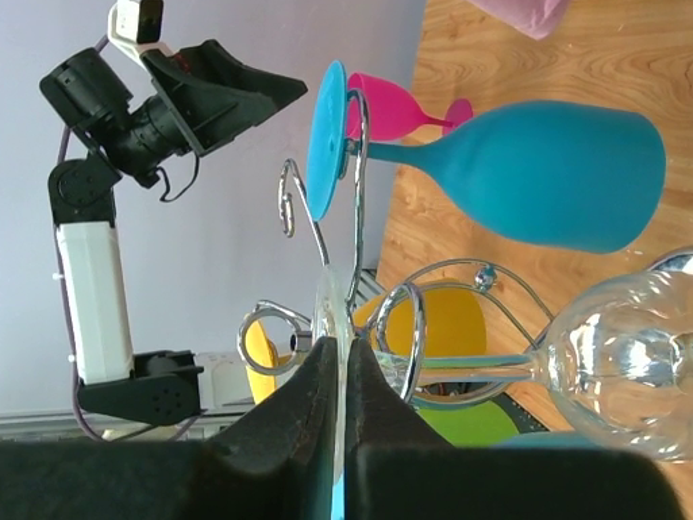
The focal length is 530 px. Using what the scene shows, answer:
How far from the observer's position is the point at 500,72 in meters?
0.671

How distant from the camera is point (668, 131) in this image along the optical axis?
447 mm

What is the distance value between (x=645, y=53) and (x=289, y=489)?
0.551 meters

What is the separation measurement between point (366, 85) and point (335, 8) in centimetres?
29.2

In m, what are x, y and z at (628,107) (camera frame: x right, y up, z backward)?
(0.266, 0.143, -0.486)

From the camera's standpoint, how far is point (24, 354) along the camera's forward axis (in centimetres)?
88.5

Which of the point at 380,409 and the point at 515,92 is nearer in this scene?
the point at 380,409

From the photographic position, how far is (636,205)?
0.869 ft

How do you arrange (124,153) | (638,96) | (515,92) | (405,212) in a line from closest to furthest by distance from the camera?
(638,96), (124,153), (515,92), (405,212)

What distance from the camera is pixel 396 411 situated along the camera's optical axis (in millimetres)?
90

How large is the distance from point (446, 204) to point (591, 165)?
0.514 meters

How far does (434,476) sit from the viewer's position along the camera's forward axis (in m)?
0.031

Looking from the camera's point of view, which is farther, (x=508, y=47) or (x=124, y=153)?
(x=508, y=47)

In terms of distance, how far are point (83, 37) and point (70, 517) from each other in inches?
35.26

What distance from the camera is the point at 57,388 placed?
0.919m

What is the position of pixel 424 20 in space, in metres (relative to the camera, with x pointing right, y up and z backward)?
(0.128, 0.389, -0.864)

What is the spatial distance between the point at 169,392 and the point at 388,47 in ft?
2.210

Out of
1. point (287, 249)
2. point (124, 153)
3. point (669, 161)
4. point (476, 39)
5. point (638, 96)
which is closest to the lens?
point (669, 161)

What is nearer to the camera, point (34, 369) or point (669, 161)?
point (669, 161)

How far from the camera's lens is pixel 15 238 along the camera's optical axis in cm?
83.0

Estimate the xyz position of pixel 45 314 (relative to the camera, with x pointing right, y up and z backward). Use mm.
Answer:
(-496, -90, -877)

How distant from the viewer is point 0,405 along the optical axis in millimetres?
897

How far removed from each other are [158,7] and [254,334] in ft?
1.139
